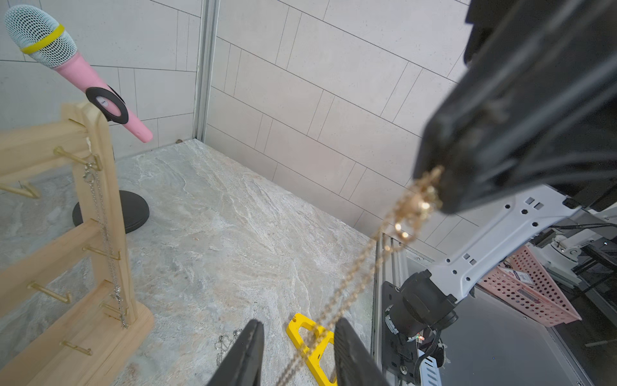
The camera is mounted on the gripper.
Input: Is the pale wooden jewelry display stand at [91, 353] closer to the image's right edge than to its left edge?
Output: No
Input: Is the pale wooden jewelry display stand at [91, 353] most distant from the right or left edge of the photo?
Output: Right
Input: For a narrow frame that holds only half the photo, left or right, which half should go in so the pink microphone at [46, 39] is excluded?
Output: Right
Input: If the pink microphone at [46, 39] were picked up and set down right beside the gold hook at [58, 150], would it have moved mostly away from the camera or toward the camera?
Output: Toward the camera
